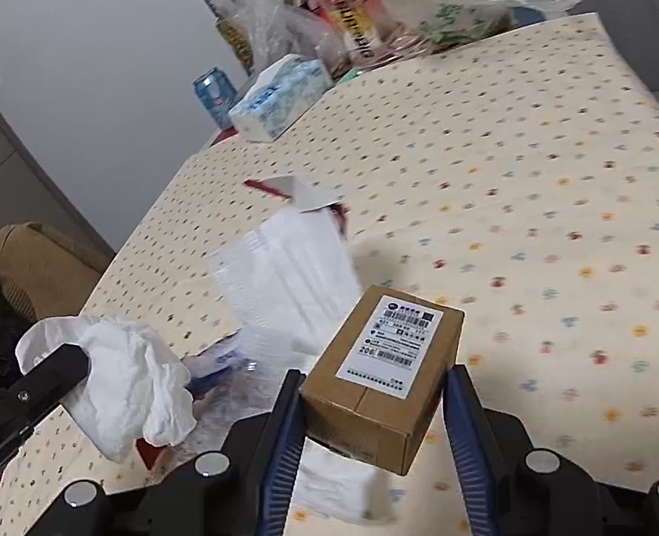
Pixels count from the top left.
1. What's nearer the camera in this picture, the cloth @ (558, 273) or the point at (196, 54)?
the cloth @ (558, 273)
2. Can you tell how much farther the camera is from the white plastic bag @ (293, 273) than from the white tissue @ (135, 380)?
8.4 centimetres
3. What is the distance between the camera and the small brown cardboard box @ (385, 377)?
11.3 centimetres
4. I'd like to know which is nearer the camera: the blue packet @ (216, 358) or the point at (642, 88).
the blue packet @ (216, 358)
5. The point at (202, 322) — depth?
39.0 centimetres
